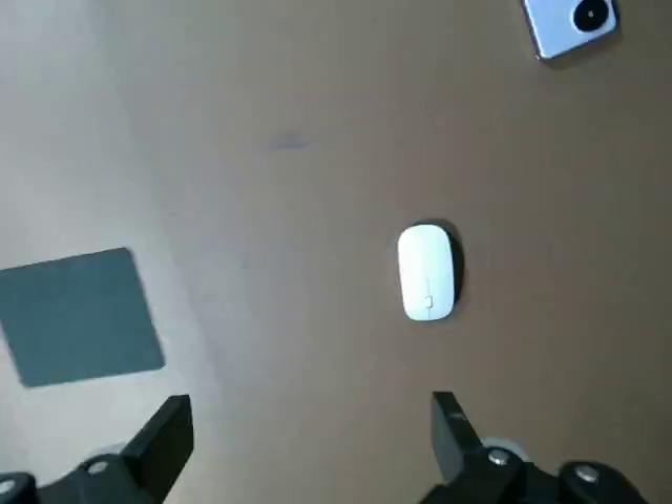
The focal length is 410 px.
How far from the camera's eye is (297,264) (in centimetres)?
48.3

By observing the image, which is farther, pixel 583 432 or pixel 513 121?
pixel 583 432

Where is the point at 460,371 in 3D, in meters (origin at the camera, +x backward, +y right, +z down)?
(-0.494, 0.150, 0.143)

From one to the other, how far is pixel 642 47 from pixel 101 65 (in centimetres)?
57.5

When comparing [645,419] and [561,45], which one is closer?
[561,45]

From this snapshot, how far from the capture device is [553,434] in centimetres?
50.1

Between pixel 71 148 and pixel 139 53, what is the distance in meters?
0.14

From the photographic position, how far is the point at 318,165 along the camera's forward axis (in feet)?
1.50

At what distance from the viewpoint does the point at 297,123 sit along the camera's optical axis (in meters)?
0.45

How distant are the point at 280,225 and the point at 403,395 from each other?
0.26 m

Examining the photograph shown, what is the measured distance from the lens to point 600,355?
47.6 cm

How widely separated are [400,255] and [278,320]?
169mm

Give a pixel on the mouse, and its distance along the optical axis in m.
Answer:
(426,270), 0.452 m

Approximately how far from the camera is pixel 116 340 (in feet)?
1.71

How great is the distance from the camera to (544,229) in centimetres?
45.2

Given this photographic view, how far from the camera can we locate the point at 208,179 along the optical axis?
0.47m

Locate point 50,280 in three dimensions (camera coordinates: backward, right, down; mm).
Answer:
(-511, -363, 34)

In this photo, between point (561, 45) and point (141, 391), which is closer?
point (561, 45)
